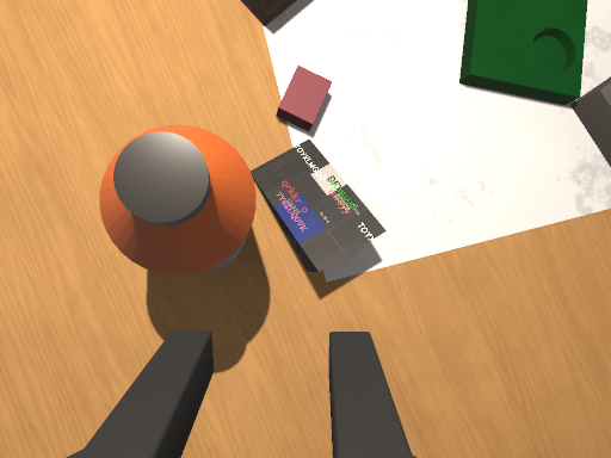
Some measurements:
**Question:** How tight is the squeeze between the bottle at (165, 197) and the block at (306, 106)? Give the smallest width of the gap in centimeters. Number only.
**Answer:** 6

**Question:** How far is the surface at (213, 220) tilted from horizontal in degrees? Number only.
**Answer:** 58

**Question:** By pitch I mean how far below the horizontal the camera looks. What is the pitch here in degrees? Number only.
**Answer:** 80

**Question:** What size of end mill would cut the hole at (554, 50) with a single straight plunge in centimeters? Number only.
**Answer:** 4

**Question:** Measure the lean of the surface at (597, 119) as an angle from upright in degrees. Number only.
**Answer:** 0

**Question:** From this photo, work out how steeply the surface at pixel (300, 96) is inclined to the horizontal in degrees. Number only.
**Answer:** 0

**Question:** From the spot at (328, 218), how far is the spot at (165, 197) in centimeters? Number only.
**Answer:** 15

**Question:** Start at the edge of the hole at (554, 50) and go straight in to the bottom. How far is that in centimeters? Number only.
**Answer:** 1

